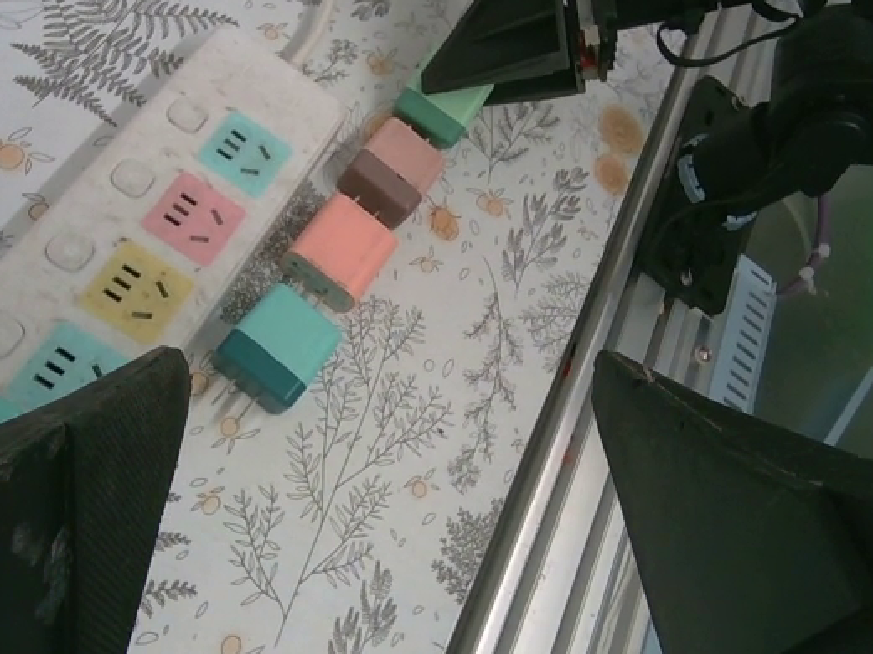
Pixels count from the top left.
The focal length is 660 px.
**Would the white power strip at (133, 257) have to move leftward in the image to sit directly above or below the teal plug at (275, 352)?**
no

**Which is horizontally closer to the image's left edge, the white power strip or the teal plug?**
the white power strip

